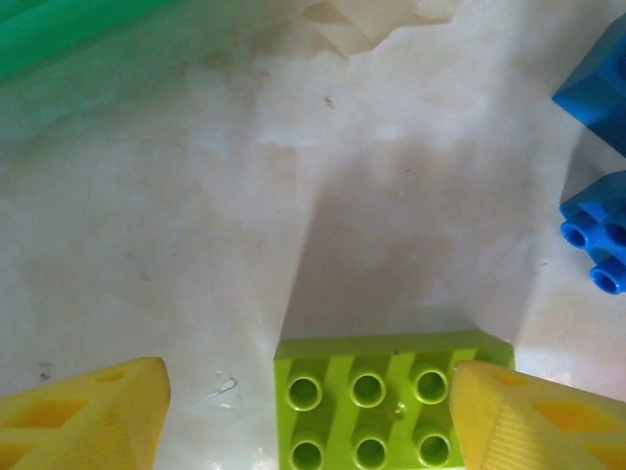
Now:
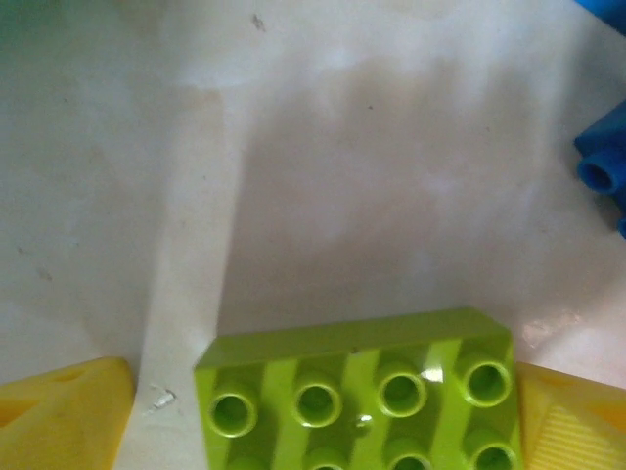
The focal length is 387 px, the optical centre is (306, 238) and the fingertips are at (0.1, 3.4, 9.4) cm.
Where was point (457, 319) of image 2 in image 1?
[471, 336]
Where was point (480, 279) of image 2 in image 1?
[484, 307]
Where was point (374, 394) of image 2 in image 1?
[410, 386]
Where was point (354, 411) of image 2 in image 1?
[393, 399]
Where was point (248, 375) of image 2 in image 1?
[315, 366]
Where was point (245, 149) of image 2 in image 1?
[311, 193]
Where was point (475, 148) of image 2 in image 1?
[485, 206]
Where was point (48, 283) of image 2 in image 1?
[147, 283]
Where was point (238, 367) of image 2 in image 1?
[309, 359]
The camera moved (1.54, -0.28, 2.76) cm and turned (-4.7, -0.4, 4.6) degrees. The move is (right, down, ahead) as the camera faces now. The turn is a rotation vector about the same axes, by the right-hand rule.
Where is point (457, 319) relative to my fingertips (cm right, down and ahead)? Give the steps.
In image 1: (471, 336)
Lens distortion: small
Without the rotation = (471, 336) rotated by (4.7, 0.4, -4.6) degrees = (478, 290)
Shift in y = 290 - 319 = -29 px
Pixels from centre = 290 - 238 = 52 px
Depth = (focal length * move down - pixels from centre * move ahead) / shift = (387 * (-0.28) - 52 * 2.76) / (-29) = (-108.36 - 143.52) / (-29) = -251.88 / (-29) = 8.7 cm
Right of the camera = (x - centre x) * depth / focal length = (457 - 306) * 8.7 / 387 = 3.4 cm
Down from the camera = (y - centre y) * depth / focal length = (319 - 238) * 8.7 / 387 = 1.8 cm
From the fingertips = (right, down, depth) - fingertips = (3.4, 1.8, 8.7) - (0.1, 3.4, 9.4) = (3.3, -1.6, -0.7) cm
Is that point where the fingertips would close? maybe
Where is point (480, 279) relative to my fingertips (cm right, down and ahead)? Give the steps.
In image 1: (484, 307)
Lens distortion: small
Without the rotation = (484, 307) rotated by (4.7, 0.4, -4.6) degrees = (489, 260)
Shift in y = 260 - 279 = -19 px
Pixels from centre = 260 - 238 = 22 px
Depth = (focal length * move down - pixels from centre * move ahead) / shift = (387 * (-0.28) - 22 * 2.76) / (-19) = (-108.36 - 60.72) / (-19) = -169.08 / (-19) = 8.9 cm
Right of the camera = (x - centre x) * depth / focal length = (480 - 306) * 8.9 / 387 = 4.0 cm
Down from the camera = (y - centre y) * depth / focal length = (279 - 238) * 8.9 / 387 = 0.9 cm
From the fingertips = (right, down, depth) - fingertips = (4.0, 0.9, 8.9) - (0.1, 3.4, 9.4) = (3.9, -2.5, -0.5) cm
Is that point where the fingertips would close? no
